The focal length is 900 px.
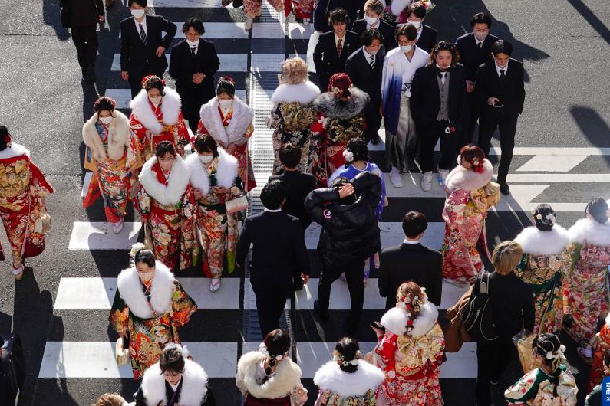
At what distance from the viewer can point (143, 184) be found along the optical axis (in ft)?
29.0

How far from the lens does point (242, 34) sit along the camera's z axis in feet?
46.9

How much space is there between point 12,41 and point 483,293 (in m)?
9.25

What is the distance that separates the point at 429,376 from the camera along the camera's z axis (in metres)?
7.77

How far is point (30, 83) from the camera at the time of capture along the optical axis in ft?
42.6

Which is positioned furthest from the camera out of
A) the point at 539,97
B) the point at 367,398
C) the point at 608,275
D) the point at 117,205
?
the point at 539,97

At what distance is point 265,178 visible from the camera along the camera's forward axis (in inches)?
447

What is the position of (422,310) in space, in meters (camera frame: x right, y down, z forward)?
(0.93, 0.85, 7.19)

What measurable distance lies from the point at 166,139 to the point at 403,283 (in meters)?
3.70

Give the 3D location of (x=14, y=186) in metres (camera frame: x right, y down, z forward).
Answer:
(-2.94, -0.17, 9.07)

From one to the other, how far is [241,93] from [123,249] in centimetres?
361

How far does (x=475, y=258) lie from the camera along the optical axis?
963 centimetres

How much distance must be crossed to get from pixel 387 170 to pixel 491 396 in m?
3.93

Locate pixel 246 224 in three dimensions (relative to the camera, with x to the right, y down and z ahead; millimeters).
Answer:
(-520, 188, 8056)

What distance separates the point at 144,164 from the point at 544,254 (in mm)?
4113

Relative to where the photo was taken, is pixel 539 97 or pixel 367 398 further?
pixel 539 97

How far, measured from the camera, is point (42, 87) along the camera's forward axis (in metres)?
12.9

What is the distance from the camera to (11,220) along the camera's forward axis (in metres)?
9.26

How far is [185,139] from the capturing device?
33.7ft

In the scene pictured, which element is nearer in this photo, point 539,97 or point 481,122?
point 481,122

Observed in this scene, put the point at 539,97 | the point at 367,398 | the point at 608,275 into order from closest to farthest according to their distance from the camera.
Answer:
the point at 367,398 < the point at 608,275 < the point at 539,97

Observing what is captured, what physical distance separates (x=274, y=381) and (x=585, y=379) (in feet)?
11.7
